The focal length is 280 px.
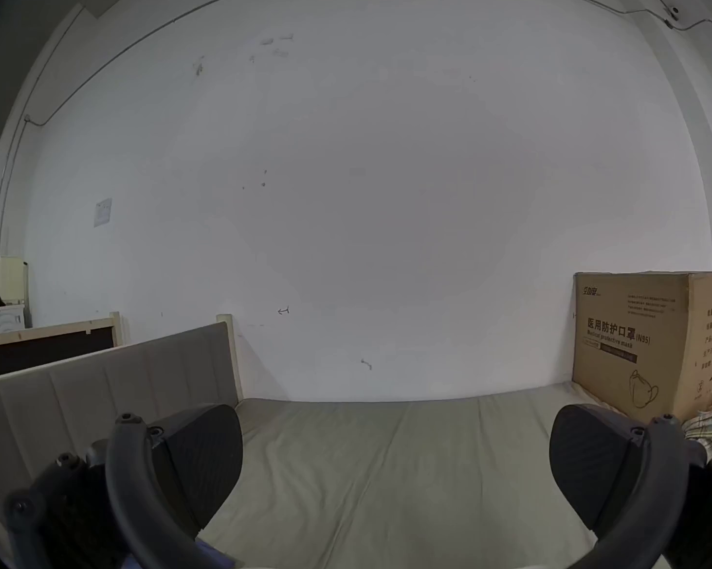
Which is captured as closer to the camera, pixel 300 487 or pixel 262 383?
pixel 300 487

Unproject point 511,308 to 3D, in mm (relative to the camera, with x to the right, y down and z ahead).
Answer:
(623, 99, 992)

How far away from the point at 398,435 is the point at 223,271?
0.981 m

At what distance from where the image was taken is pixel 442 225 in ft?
3.360

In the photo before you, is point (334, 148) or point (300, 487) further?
point (334, 148)

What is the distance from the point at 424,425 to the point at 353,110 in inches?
50.78

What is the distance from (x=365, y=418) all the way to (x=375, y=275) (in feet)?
1.793

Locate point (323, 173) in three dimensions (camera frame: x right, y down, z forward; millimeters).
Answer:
(-144, -459, 1091)

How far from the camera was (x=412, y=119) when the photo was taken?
1024 mm

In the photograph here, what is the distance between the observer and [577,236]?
92.6 cm

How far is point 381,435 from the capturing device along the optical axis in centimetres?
80.7

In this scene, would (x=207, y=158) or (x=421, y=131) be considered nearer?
(x=421, y=131)

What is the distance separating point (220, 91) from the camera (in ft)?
3.817

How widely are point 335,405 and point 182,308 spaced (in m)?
0.870

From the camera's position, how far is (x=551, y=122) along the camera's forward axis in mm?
911

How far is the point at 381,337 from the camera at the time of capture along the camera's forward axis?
107.6 cm

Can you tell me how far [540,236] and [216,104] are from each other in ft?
5.645

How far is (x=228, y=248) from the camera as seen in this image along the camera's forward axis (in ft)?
3.822

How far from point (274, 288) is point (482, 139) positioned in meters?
1.079

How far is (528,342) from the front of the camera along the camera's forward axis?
985mm

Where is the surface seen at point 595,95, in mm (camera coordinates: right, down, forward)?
(1215, -1016, 834)
